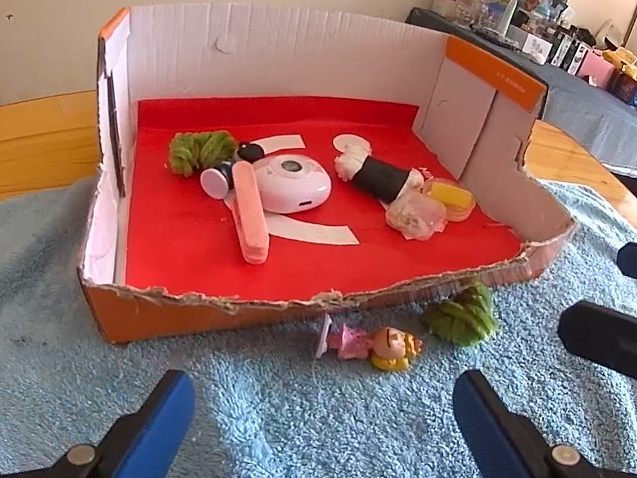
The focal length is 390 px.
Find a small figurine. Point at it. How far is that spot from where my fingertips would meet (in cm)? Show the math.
Where the fingertips would meet: pixel (321, 373), depth: about 13.1 cm
Small figurine: pixel (392, 348), depth: about 17.7 cm
Forward = object depth - fingertip depth = 17.7 - 13.1 = 4.6 cm
Right of the fingertips: about 3.3 cm
Down from the fingertips: about 0.1 cm
Distance = sqrt(forward^2 + right^2 + down^2) = sqrt(4.6^2 + 3.3^2 + 0.1^2) = 5.7 cm
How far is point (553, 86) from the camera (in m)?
0.692
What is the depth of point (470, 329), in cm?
19.3
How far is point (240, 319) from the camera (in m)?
0.159
